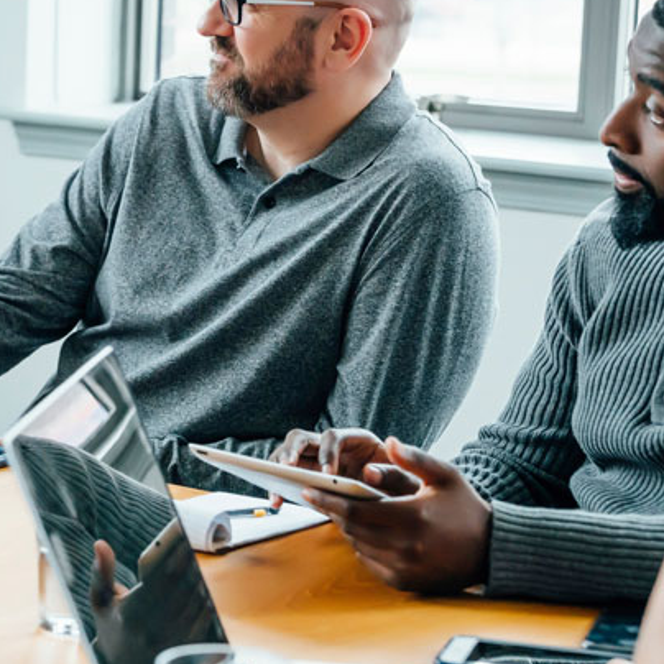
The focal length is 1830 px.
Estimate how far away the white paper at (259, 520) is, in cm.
163.4
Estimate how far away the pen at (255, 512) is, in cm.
167.4
